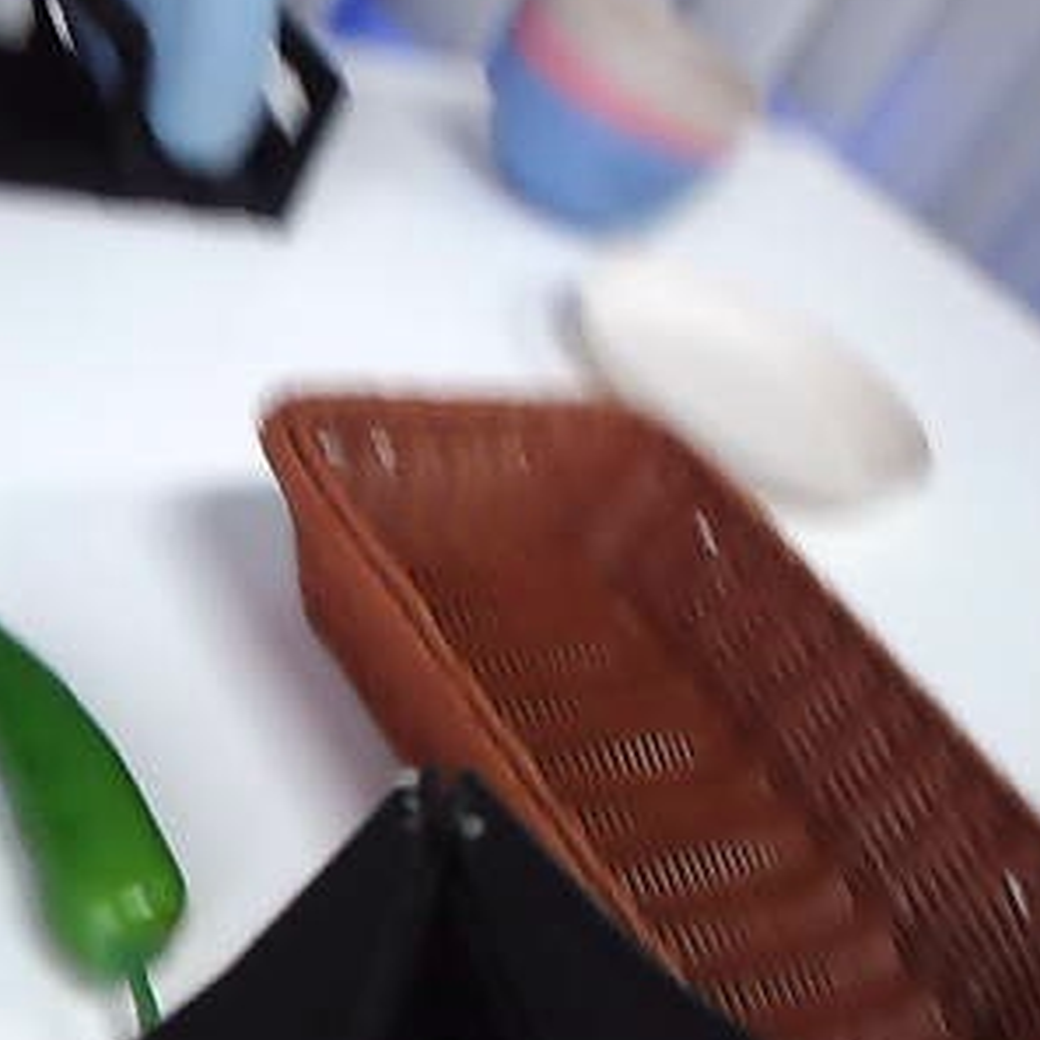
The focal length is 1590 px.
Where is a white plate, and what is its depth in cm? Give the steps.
Position in the image: (747, 376)
Edges: (587, 271), (904, 489)
Apparent span = √((904 − 587)² + (489 − 271)²) = 385 px
Physical span ≈ 19.2 cm
Distance from the camera = focal length × physical span ÷ apparent span = 1590 × 19.2 ÷ 385 = 79.3 cm
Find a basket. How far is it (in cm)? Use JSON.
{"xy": [730, 719], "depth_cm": 53.5}
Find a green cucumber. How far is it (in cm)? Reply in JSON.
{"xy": [12, 733], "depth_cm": 39.9}
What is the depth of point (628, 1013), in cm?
9.0
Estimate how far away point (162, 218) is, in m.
0.691
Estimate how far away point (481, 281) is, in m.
0.786
